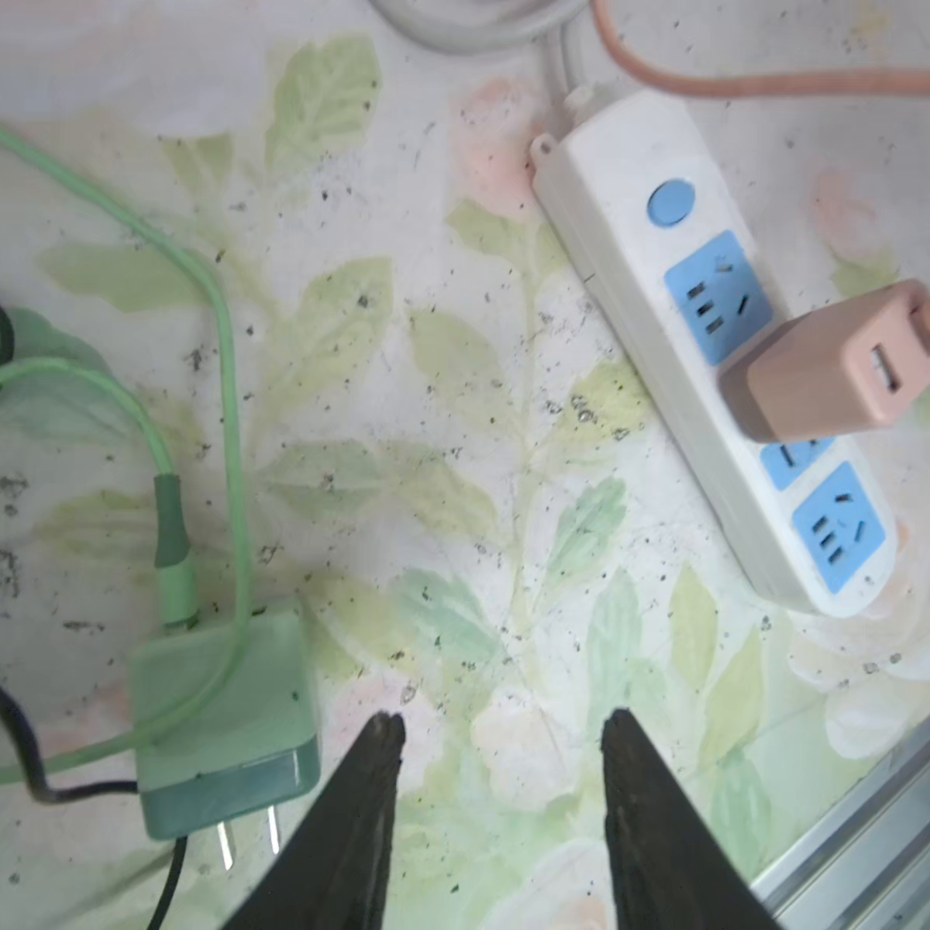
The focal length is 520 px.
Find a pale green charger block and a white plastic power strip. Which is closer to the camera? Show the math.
Pale green charger block: pixel (239, 760), depth ≈ 13.4 cm
White plastic power strip: pixel (632, 191), depth ≈ 17.0 cm
Compare the depths: 13.4 < 17.0
Answer: pale green charger block
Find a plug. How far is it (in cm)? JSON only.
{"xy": [839, 373], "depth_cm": 13.6}
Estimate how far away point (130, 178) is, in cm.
15.3
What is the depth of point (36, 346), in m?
0.144
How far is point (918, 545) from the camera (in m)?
0.241
